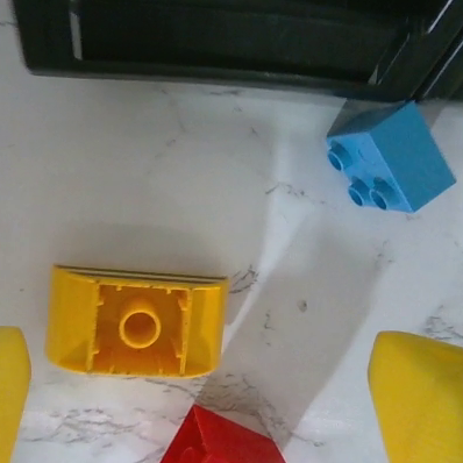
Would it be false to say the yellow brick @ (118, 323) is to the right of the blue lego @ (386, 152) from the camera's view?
Yes
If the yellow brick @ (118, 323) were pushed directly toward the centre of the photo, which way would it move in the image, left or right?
Right
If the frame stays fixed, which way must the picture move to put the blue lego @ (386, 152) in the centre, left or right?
Left
